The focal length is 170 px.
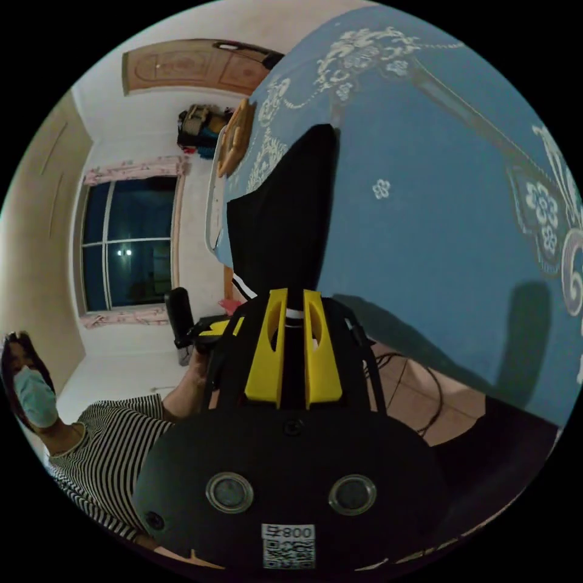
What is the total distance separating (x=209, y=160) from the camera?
3498 mm

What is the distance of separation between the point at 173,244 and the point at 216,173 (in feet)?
11.225

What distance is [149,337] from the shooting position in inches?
154.39

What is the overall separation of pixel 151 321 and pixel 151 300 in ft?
2.003

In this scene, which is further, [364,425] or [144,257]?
[144,257]

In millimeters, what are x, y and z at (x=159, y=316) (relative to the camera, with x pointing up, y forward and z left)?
(-538, 3971, 3689)

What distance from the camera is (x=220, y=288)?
463.6 cm

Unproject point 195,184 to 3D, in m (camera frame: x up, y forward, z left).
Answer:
(3.000, 3.564, 2.539)

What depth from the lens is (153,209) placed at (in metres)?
3.383

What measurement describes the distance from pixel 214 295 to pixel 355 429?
16.621 feet

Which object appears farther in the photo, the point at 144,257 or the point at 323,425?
the point at 144,257

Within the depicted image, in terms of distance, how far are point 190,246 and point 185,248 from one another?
0.462 feet

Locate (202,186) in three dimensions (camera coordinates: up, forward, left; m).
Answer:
(2.970, 3.671, 2.359)

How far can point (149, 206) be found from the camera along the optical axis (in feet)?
10.816

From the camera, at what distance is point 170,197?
3.497 m

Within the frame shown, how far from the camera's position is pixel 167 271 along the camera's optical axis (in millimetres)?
4055

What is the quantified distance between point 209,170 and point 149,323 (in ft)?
14.840

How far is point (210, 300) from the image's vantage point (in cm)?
459.5

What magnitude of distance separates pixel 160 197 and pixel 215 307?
3582mm

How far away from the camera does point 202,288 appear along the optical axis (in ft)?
14.515
